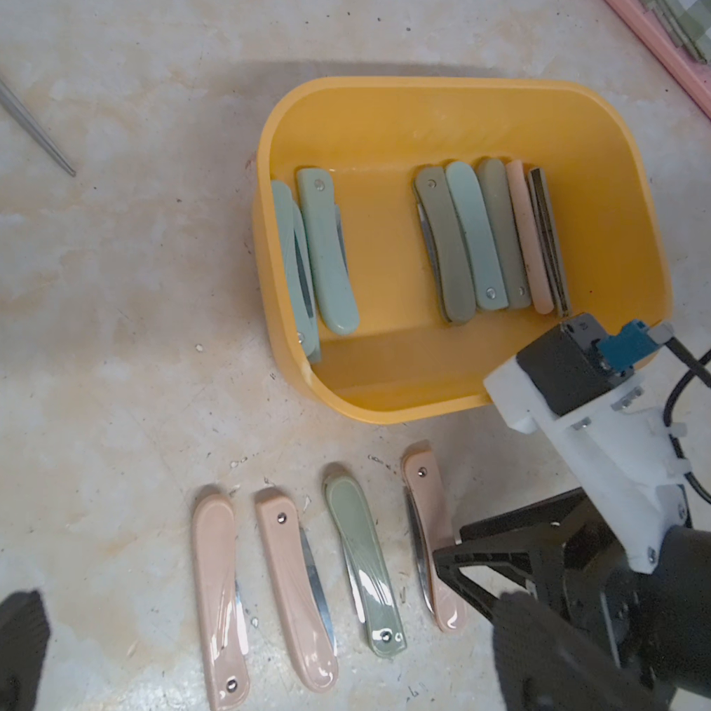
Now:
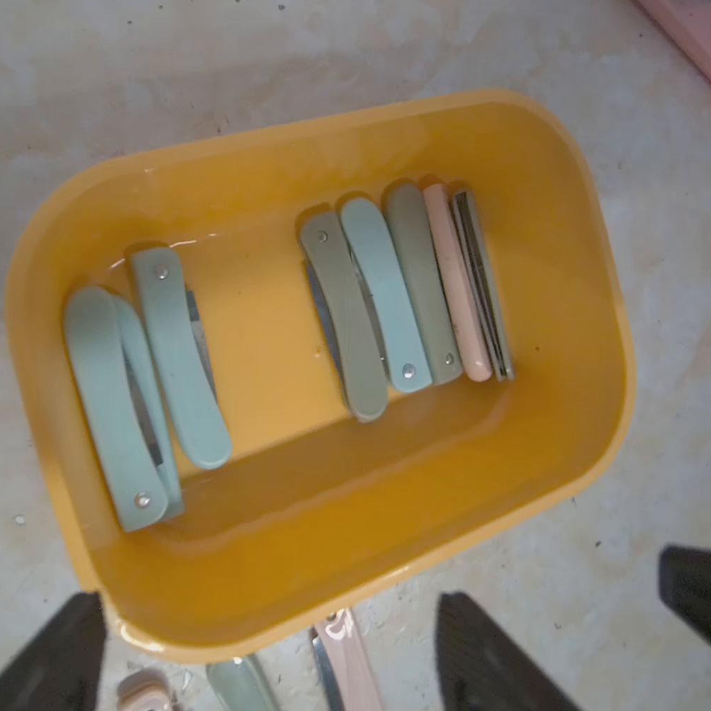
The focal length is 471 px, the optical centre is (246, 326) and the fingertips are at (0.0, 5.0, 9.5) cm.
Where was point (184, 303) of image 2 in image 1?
[333, 211]
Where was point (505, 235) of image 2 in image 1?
[568, 203]
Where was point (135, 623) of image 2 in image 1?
[317, 382]
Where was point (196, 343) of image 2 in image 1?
[340, 242]
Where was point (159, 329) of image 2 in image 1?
[315, 225]
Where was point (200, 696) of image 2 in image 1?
[316, 520]
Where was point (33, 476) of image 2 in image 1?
[212, 318]
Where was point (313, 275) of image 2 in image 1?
[424, 212]
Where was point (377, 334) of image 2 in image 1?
[469, 261]
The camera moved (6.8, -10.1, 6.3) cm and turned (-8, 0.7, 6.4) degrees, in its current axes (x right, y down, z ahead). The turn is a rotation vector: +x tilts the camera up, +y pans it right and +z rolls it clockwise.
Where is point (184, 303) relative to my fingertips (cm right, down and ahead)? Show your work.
Same point in image 1: (333, 211)
Lens distortion: small
Without the rotation = (333, 211) rotated by (8, -0.7, -6.4) degrees = (313, 130)
Parallax in y = 130 − 303 = -173 px
Pixels from centre = 130 − 326 = -196 px
Depth = (focal length × move down − pixels from centre × move ahead) / parallax = (471 × (-10.1) − (-196) × 6.3) / (-173) = (-4757.1 − (-1234.8)) / (-173) = -3522.3 / (-173) = 20.4 cm
Right of the camera = (x − centre x) × depth / focal length = (184 − 246) × 20.4 / 471 = -2.7 cm
Down from the camera = (y − centre y) × depth / focal length = (303 − 326) × 20.4 / 471 = -1.0 cm
Offset = (right, down, depth) − fingertips = (-2.7, -1.0, 20.4) − (0.0, 5.0, 9.5) = (-2.7, -6.0, 10.9) cm
Between the fingers? no
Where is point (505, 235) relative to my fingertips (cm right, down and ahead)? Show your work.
Same point in image 1: (568, 203)
Lens distortion: small
Without the rotation = (568, 203) rotated by (8, -0.7, -6.4) degrees = (556, 94)
Parallax in y = 94 − 235 = -141 px
Pixels from centre = 94 − 326 = -232 px
Depth = (focal length × move down − pixels from centre × move ahead) / parallax = (471 × (-10.1) − (-232) × 6.3) / (-141) = (-4757.1 − (-1461.6)) / (-141) = -3295.5 / (-141) = 23.4 cm
Right of the camera ≈ 12.8 cm
Down from the camera ≈ -4.3 cm
Offset = (right, down, depth) − fingertips = (12.8, -4.3, 23.4) − (0.0, 5.0, 9.5) = (12.8, -9.3, 13.9) cm
Between the fingers? no
